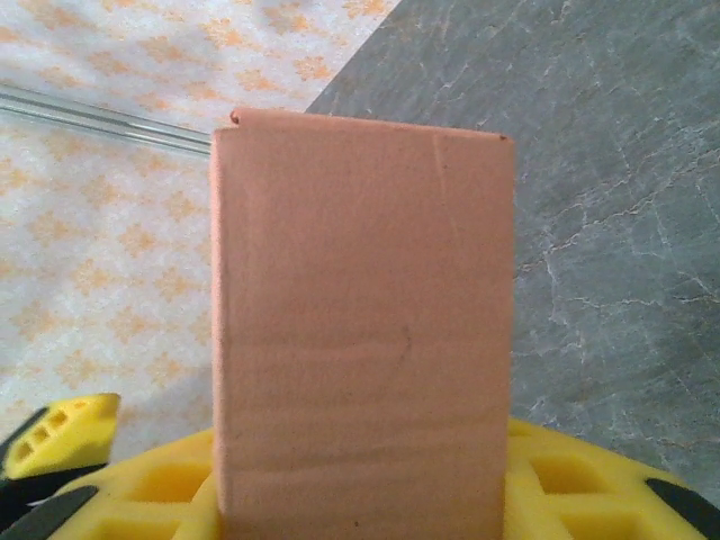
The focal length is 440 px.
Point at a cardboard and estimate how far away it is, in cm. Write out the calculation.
Position in the image: (363, 233)
Edge pixels: (214, 324), (510, 324)
Size in the image = 510 - 214 = 296 px
Actual size: about 4.2 cm
Distance = focal length * actual size / size in the image = 440 * 4.2 / 296 = 6.2 cm
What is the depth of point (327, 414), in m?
0.060
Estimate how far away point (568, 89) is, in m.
0.286
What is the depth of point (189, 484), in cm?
7.2
